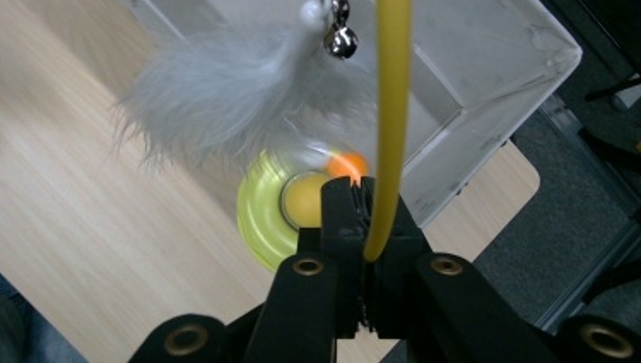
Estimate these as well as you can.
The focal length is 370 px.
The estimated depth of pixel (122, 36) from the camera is 46.9 centimeters.
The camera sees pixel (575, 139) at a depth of 127.2 centimeters.
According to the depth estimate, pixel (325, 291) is 6.8 centimeters from the camera.
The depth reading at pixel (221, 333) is 5.9 centimeters.
